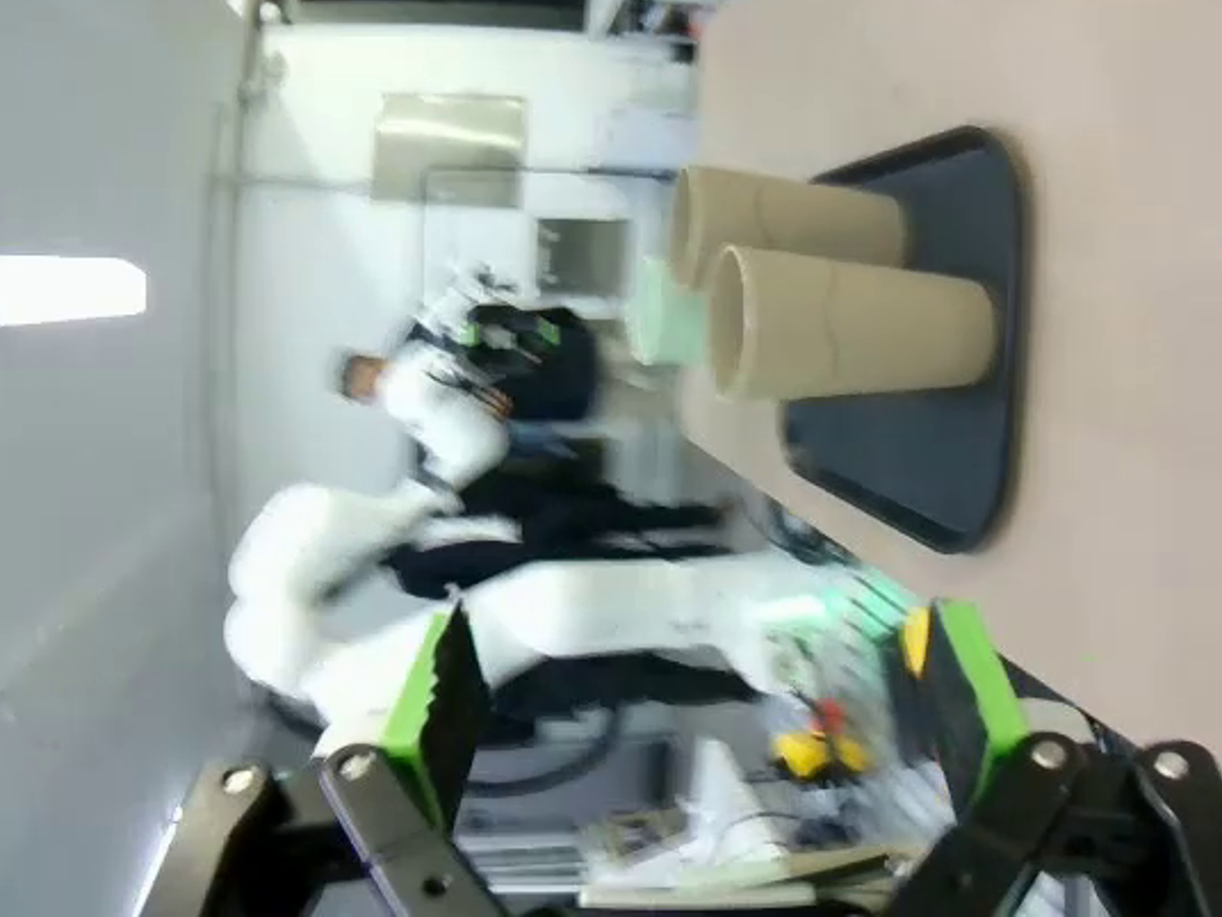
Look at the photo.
<question>Is the tan cup @ (803, 325)'s width bigger than 0.14 m?</question>
<answer>No.</answer>
<question>What's the range from the camera to the tan cup @ (803, 325) in m?</question>
<answer>Around 0.416 m.</answer>
<question>how long the tan cup @ (803, 325) in real life
[m]</question>
<answer>Around 0.169 m.</answer>
